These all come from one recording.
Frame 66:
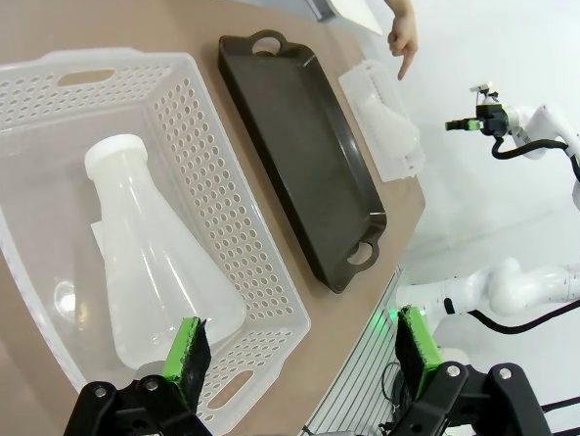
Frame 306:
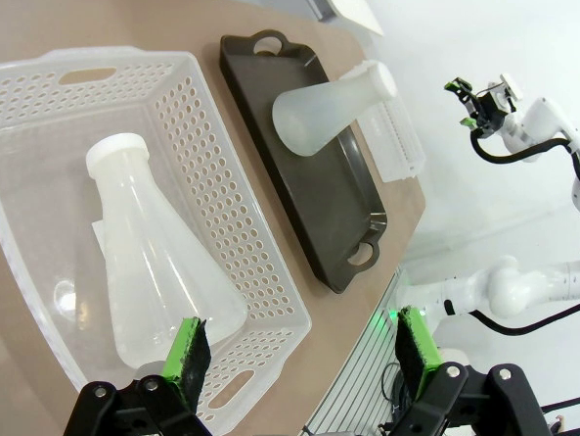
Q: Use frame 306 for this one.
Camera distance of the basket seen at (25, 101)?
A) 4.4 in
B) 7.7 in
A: B
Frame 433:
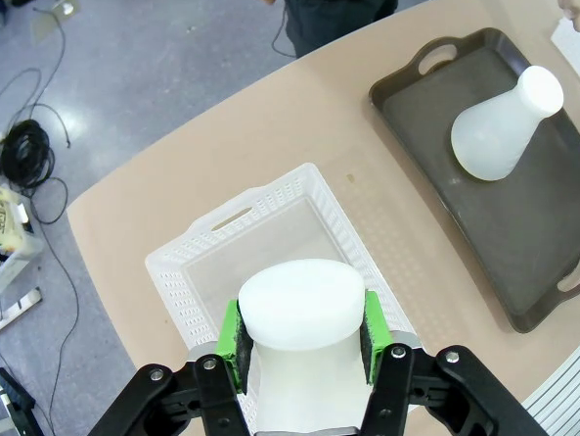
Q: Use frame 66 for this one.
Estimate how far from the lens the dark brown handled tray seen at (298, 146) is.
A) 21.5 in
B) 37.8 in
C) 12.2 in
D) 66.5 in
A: A
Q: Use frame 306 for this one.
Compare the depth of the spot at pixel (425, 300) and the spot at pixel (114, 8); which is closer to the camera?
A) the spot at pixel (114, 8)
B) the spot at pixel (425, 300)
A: A
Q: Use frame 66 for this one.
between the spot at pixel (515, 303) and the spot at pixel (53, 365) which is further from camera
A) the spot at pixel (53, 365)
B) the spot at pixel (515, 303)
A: B
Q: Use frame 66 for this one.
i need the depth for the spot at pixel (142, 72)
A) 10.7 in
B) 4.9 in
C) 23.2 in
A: A
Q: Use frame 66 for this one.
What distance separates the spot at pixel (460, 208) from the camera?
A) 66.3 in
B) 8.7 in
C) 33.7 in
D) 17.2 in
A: A
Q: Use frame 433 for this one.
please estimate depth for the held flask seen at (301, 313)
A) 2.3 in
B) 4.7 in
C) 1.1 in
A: B
